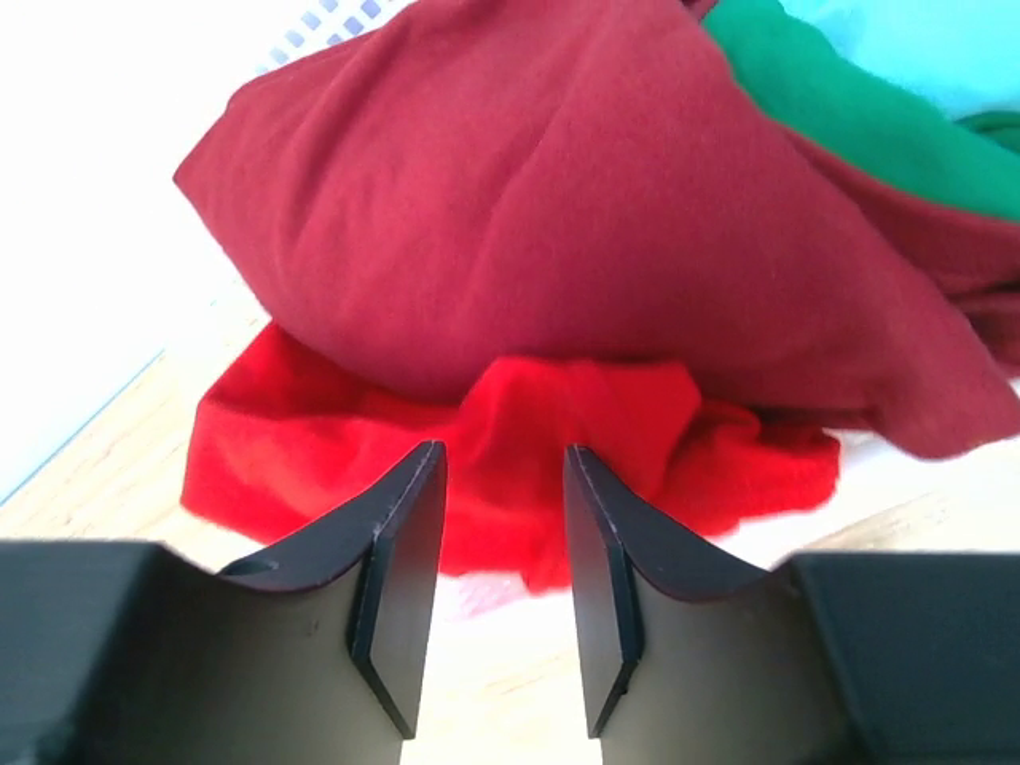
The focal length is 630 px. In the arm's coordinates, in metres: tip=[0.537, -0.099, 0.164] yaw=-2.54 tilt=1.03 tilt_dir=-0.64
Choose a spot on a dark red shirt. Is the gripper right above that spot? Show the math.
Dark red shirt: at (542, 206)
Going straight down, the gripper lands at: (506, 456)
Offset right in the image: about 0.010 m
Offset up in the image: about 0.060 m
Image right, in the arm's axes = (cos(yaw), sin(yaw)) = (cos(-2.54), sin(-2.54)) = (-0.824, -0.566)
Image up, in the arm's axes = (-sin(yaw), cos(yaw)) = (0.566, -0.824)
Move = offset right * image right + offset up * image up = 0.010 * (-0.824, -0.566) + 0.060 * (0.566, -0.824) = (0.026, -0.055) m
Goal = tip + move = (0.537, -0.099) + (0.026, -0.055) = (0.563, -0.154) m
Distance to move = sqrt(0.026^2 + (-0.055)^2) = 0.061 m
Lined up (within 0.02 m)? 0.061 >= 0.02, so no
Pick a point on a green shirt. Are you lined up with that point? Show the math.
Green shirt: at (861, 128)
Going straight down, the gripper lands at: (506, 456)
Offset right in the image: about 0.078 m
Offset up in the image: about 0.070 m
Image right, in the arm's axes = (cos(yaw), sin(yaw)) = (cos(-2.54), sin(-2.54)) = (-0.824, -0.566)
Image up, in the arm's axes = (-sin(yaw), cos(yaw)) = (0.566, -0.824)
Move = offset right * image right + offset up * image up = 0.078 * (-0.824, -0.566) + 0.070 * (0.566, -0.824) = (-0.025, -0.102) m
Goal = tip + move = (0.537, -0.099) + (-0.025, -0.102) = (0.512, -0.201) m
Distance to move = sqrt((-0.025)^2 + (-0.102)^2) = 0.105 m
Lined up (within 0.02 m)? 0.105 >= 0.02, so no
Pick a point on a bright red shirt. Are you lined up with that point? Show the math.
Bright red shirt: at (319, 464)
Going straight down, the gripper lands at: (506, 456)
Offset right in the image: about -0.072 m
Offset up in the image: about -0.005 m
Image right, in the arm's axes = (cos(yaw), sin(yaw)) = (cos(-2.54), sin(-2.54)) = (-0.824, -0.566)
Image up, in the arm's axes = (-sin(yaw), cos(yaw)) = (0.566, -0.824)
Move = offset right * image right + offset up * image up = -0.072 * (-0.824, -0.566) + (-0.005) * (0.566, -0.824) = (0.056, 0.045) m
Goal = tip + move = (0.537, -0.099) + (0.056, 0.045) = (0.593, -0.054) m
Distance to move = sqrt(0.056^2 + 0.045^2) = 0.072 m
Lined up (within 0.02 m)? 0.072 >= 0.02, so no
